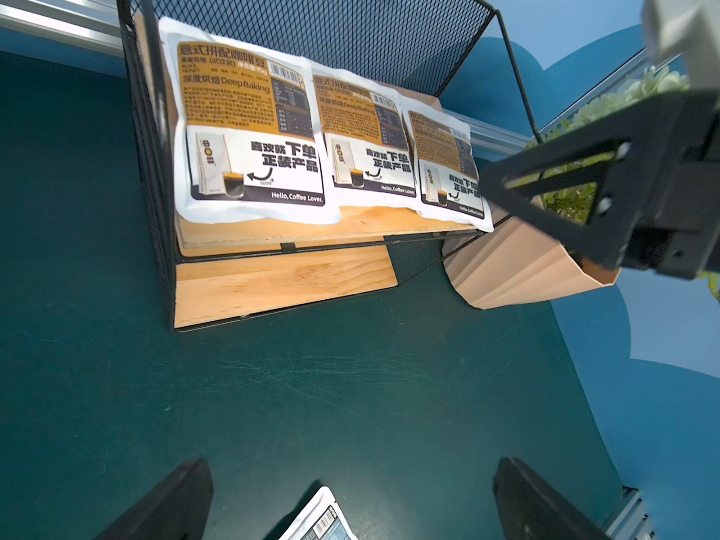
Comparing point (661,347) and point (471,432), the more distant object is point (661,347).
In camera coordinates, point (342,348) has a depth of 36.7 centimetres.
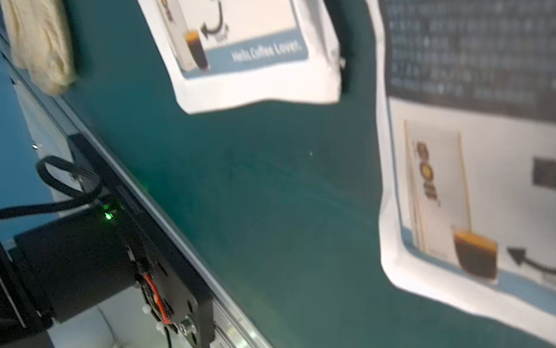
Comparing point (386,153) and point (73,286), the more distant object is point (73,286).
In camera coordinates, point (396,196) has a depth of 10.2 centimetres.
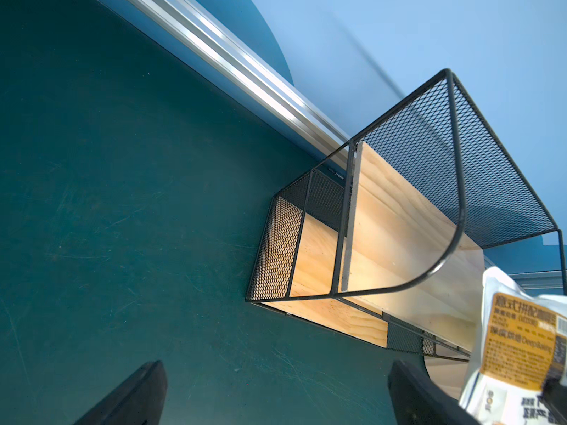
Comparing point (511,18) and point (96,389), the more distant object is point (511,18).
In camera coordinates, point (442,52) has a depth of 28.4 centimetres.
